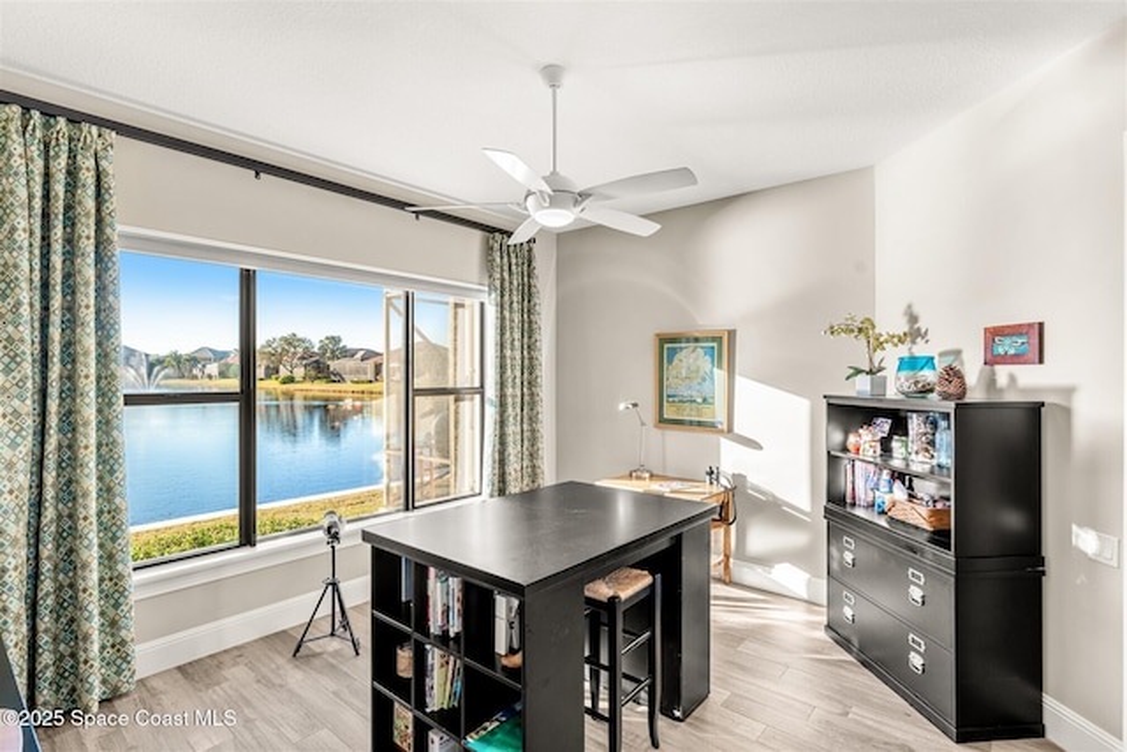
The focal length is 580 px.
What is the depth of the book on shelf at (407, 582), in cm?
204.9
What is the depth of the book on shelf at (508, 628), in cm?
180.8
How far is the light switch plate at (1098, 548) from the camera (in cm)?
211.5
